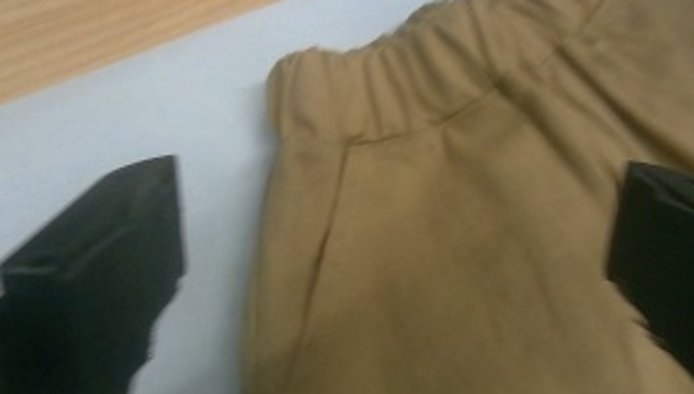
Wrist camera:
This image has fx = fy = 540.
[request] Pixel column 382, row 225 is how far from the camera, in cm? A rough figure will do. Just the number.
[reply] 18
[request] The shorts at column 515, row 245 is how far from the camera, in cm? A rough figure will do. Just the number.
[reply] 17
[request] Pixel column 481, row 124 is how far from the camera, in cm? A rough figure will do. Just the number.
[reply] 19
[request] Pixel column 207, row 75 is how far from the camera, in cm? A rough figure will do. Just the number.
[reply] 21
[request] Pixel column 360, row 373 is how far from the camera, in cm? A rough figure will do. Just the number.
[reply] 16
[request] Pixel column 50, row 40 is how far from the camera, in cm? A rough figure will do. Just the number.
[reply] 24
